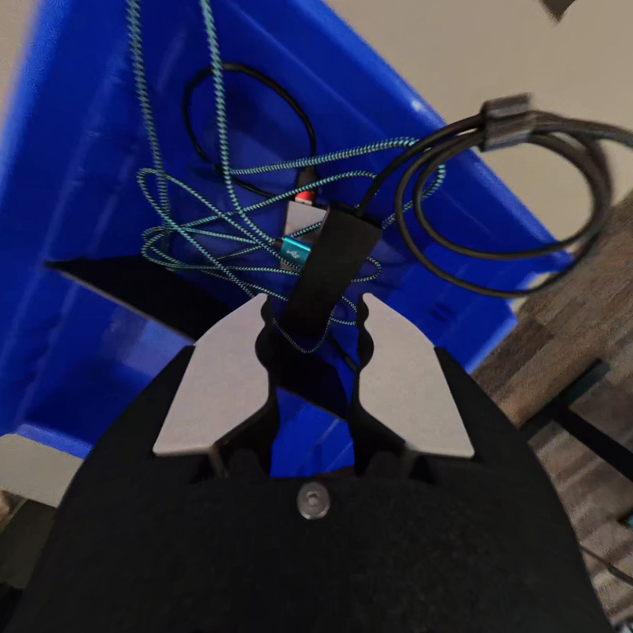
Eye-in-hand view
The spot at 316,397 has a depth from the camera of 17.6cm.
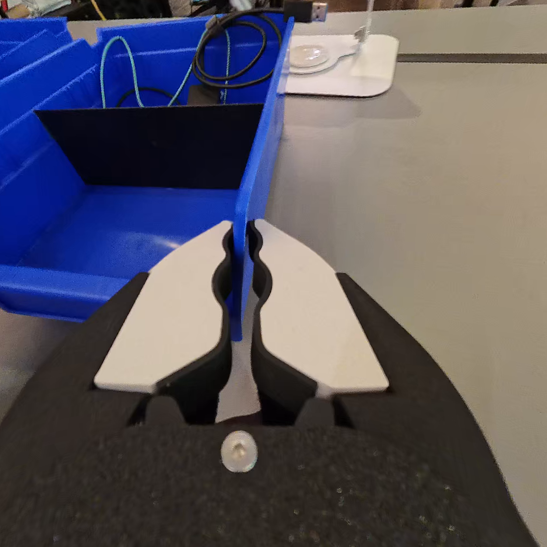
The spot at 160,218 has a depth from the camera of 23.8cm.
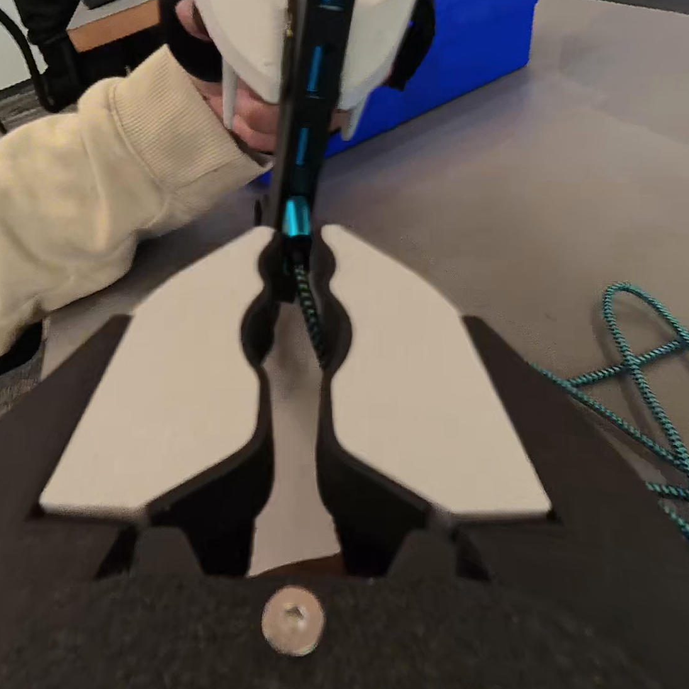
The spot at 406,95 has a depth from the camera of 39.5cm.
